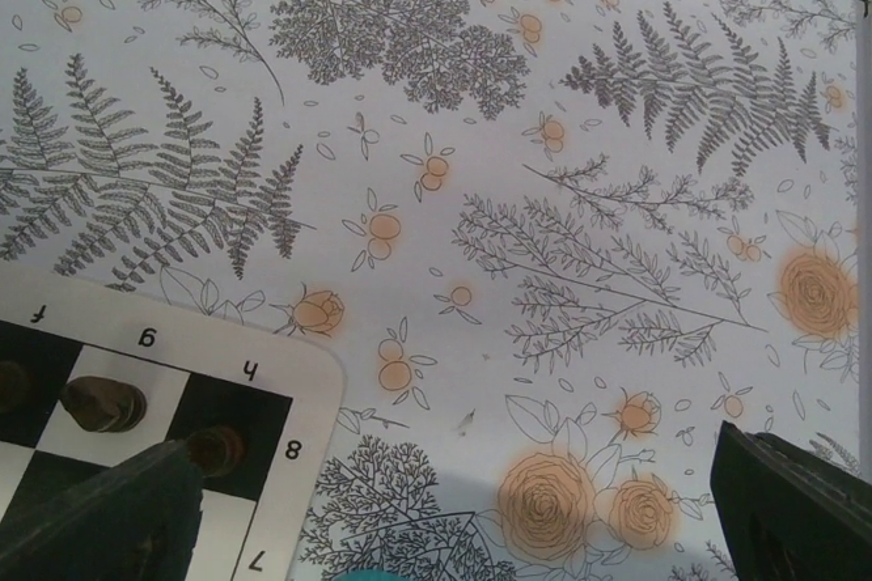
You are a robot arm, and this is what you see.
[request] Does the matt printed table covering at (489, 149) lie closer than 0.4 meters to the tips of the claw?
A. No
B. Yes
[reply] B.
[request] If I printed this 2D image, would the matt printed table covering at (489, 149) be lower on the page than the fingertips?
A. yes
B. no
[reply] B.
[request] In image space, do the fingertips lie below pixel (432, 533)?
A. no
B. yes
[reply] A.
